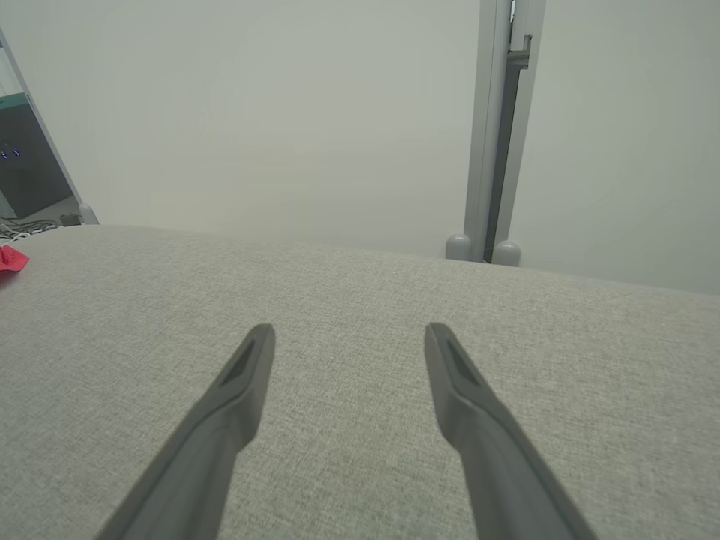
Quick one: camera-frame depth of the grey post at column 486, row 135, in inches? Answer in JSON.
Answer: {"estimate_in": 21.0}
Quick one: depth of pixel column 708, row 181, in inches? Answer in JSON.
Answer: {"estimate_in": 17.6}
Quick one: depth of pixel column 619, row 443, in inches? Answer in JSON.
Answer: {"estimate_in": 5.7}
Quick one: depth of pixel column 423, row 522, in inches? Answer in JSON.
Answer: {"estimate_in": 4.7}
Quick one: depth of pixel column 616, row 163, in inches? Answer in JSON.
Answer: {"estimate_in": 18.8}
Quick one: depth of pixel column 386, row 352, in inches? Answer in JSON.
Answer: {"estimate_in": 7.8}
